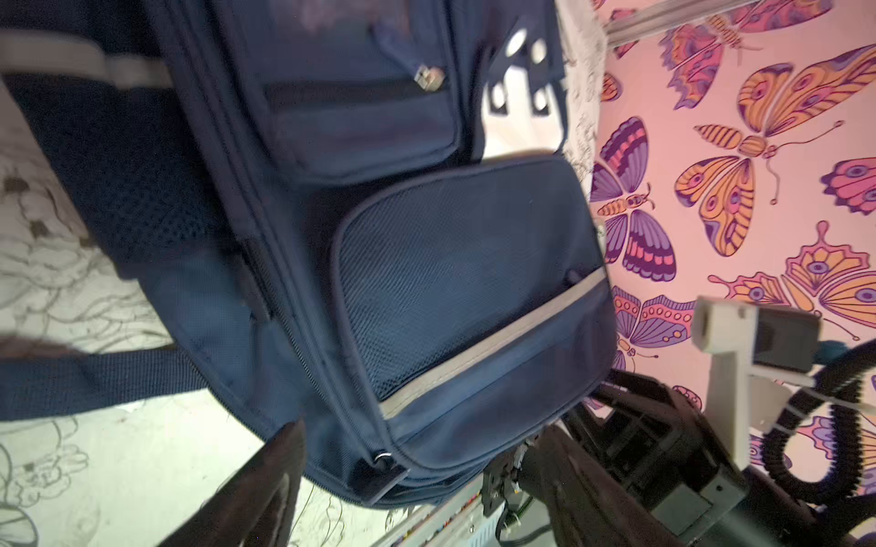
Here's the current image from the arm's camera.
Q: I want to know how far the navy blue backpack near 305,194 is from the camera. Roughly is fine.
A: Approx. 0.13 m
